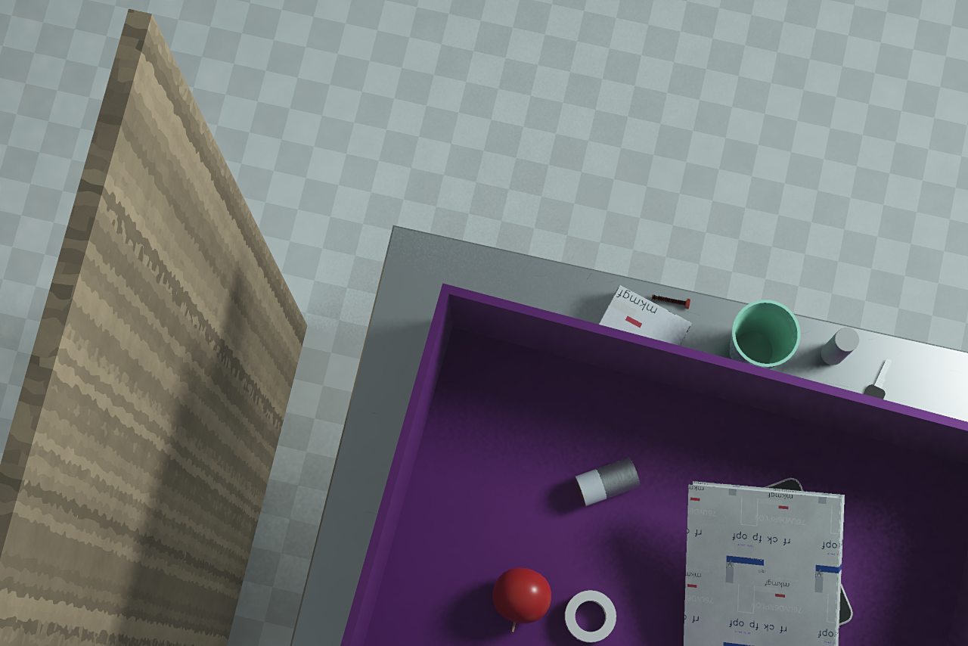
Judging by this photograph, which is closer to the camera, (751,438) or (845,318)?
(751,438)

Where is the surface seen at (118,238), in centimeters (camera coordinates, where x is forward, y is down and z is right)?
(155.3, -7.2, -31.1)

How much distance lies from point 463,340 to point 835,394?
1.340 feet

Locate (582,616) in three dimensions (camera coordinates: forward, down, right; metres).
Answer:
(1.892, 0.304, 0.102)

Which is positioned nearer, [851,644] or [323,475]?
[851,644]

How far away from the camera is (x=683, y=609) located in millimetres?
1893

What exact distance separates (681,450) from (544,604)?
22.4cm

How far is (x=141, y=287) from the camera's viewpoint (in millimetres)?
1671

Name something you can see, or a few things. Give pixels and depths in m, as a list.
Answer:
- key (879, 383): 1.940 m
- cylinder (840, 346): 1.869 m

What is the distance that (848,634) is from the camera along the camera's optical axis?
6.193 feet

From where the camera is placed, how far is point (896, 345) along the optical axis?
195.1cm

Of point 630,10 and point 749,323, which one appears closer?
point 749,323

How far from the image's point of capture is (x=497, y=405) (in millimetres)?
1936

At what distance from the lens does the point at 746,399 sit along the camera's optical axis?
1903 mm

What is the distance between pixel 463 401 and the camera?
1938 millimetres

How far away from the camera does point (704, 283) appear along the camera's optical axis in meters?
2.787

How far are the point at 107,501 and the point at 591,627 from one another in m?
0.517

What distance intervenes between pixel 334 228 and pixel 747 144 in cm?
65.3
